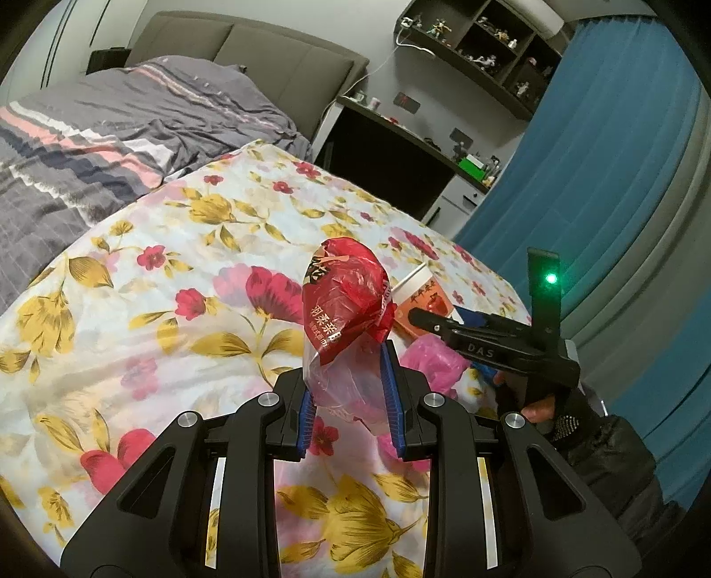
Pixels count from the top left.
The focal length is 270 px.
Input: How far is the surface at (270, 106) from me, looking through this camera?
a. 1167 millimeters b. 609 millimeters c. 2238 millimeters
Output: a
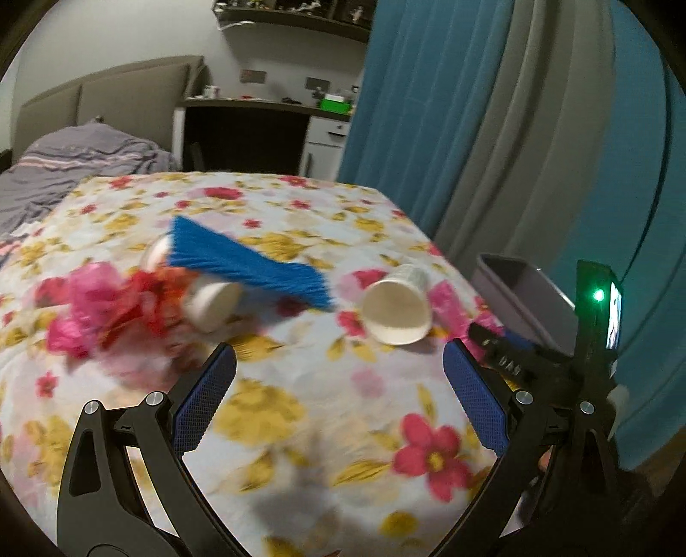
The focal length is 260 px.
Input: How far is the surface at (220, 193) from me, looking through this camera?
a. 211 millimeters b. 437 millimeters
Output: b
